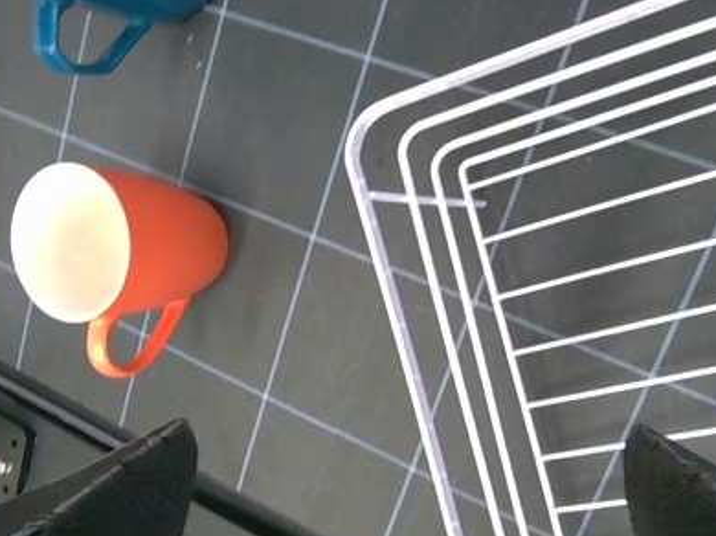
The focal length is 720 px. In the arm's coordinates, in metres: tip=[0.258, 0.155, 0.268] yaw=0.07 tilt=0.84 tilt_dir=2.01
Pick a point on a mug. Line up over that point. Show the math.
Mug: pixel (90, 219)
Where the gripper would land: (592, 334)
Offset right in the image: about -0.273 m
Offset up in the image: about 0.061 m
Image right, in the arm's axes = (cos(yaw), sin(yaw)) = (cos(0.07), sin(0.07)) = (0.998, 0.070)
Image up, in the arm's axes = (-sin(yaw), cos(yaw)) = (-0.070, 0.998)
Move = offset right * image right + offset up * image up = -0.273 * (0.998, 0.070) + 0.061 * (-0.070, 0.998) = (-0.277, 0.042) m
Target = tip + move = (0.258, 0.155) + (-0.277, 0.042) = (-0.019, 0.197) m
Distance to move = sqrt((-0.277)^2 + 0.042^2) = 0.280 m
Lined up already (within 0.02 m)? 0.280 >= 0.02, so no
